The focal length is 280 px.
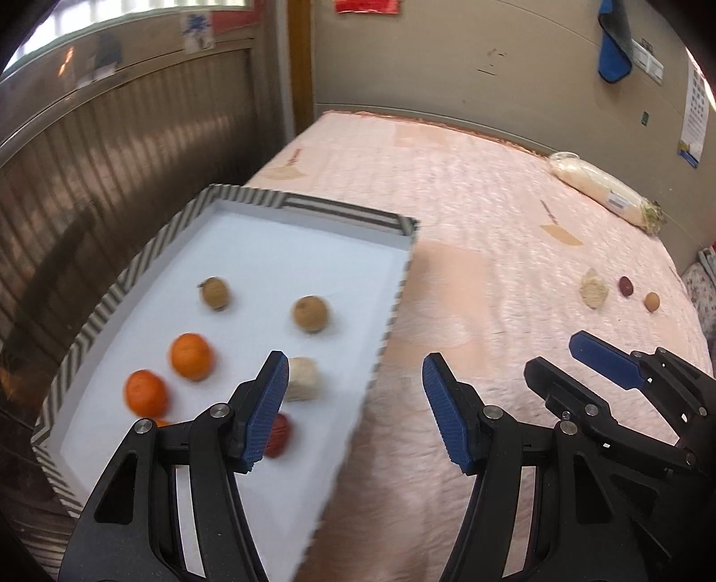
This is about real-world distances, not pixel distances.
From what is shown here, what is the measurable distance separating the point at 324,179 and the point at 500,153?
0.38 metres

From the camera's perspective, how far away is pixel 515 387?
168 mm

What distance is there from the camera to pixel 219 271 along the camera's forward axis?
0.23 meters

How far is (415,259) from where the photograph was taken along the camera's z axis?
243 mm

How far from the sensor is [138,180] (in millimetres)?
270

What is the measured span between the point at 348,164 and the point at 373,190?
0.08 metres

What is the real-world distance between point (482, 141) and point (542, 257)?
0.36m

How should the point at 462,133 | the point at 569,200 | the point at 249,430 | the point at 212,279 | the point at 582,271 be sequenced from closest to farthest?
the point at 249,430
the point at 212,279
the point at 582,271
the point at 569,200
the point at 462,133

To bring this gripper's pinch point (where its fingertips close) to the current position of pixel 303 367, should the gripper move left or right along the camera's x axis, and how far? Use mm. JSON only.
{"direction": "left", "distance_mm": 29}

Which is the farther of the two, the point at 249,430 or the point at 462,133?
the point at 462,133

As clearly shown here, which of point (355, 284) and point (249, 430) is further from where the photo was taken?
point (355, 284)

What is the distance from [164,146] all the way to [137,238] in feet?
0.47

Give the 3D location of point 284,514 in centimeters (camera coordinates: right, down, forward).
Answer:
(-4.0, 12.6, 11.6)

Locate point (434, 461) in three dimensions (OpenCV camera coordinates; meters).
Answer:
(0.049, 0.102, 0.139)

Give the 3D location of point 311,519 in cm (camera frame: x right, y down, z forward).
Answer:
(-2.4, 12.7, 11.5)

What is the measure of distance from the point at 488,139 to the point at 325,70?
0.47 meters

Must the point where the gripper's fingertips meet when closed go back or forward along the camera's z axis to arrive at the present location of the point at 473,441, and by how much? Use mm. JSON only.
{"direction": "back", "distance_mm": 65}

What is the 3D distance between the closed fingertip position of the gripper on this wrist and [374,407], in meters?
0.05

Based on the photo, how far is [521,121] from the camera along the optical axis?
551 mm

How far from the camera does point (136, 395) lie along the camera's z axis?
0.13 meters

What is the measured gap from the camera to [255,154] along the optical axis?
55.1 cm

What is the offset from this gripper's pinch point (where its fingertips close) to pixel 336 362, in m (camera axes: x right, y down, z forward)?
(-0.012, 0.012, 0.048)

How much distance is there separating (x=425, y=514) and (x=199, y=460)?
135 mm

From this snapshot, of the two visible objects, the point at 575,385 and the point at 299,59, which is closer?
the point at 575,385

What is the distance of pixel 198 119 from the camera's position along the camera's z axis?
1.123ft

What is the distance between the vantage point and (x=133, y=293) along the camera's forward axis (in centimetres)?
19.2

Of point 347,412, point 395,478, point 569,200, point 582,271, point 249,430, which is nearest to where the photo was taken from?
point 249,430
